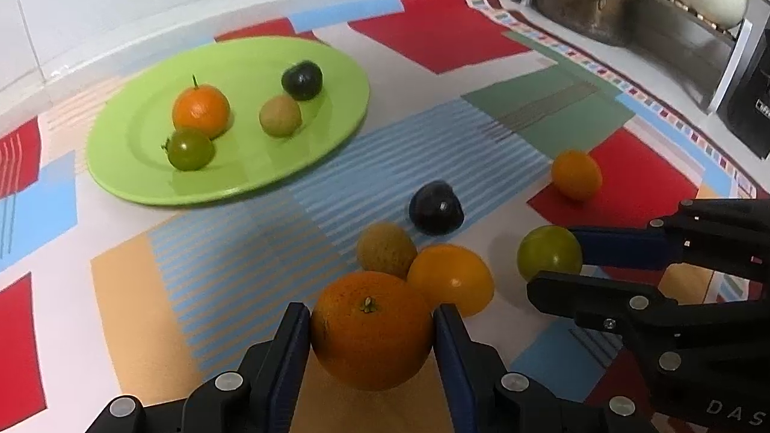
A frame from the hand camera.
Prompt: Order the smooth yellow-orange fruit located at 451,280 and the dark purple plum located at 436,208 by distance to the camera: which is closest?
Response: I'd say the smooth yellow-orange fruit.

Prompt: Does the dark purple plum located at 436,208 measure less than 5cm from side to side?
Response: Yes

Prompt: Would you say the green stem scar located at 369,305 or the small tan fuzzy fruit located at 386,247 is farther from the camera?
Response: The farther one is the small tan fuzzy fruit.

